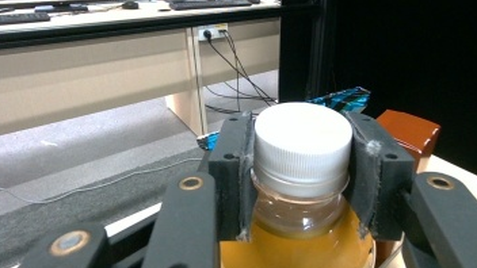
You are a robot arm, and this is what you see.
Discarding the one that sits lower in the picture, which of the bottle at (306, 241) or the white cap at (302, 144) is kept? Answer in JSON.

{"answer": "the white cap"}

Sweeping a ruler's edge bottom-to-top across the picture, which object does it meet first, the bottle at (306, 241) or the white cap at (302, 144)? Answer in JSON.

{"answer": "the bottle"}

